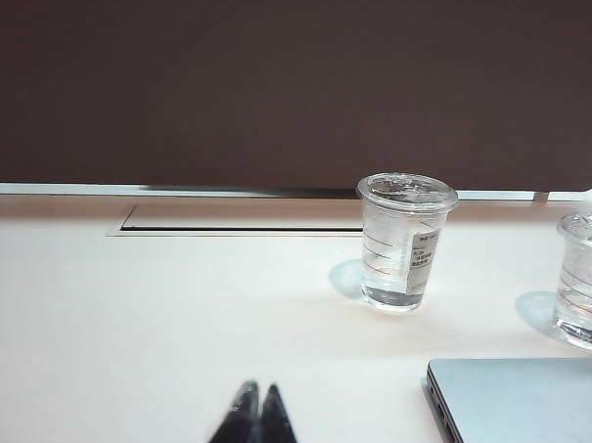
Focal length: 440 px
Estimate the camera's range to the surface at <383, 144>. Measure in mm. 722 mm
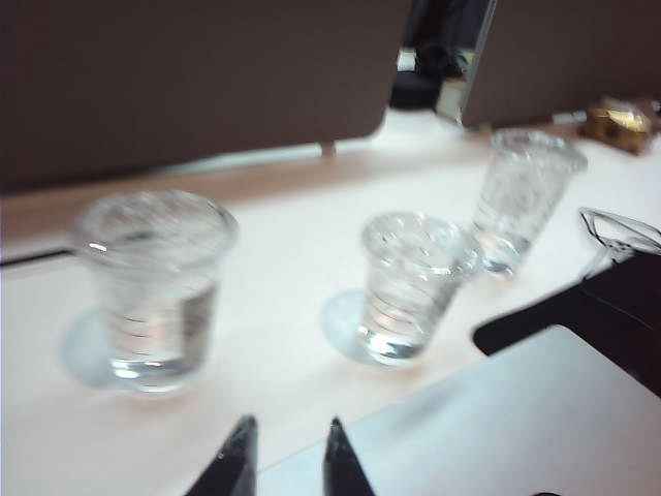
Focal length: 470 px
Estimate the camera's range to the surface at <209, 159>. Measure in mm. 686 mm
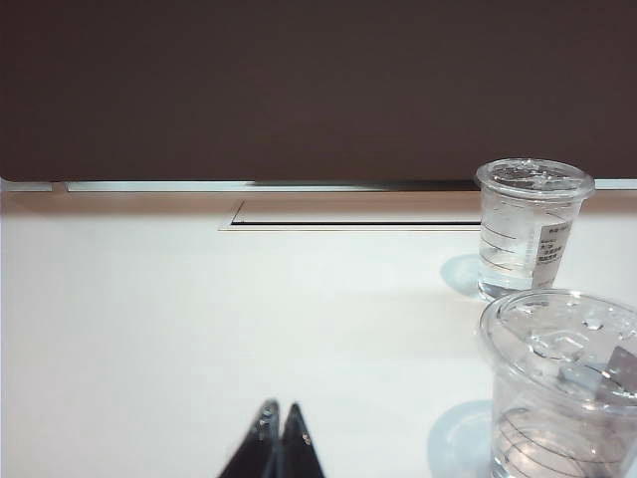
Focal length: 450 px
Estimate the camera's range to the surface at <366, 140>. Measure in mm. 699 mm
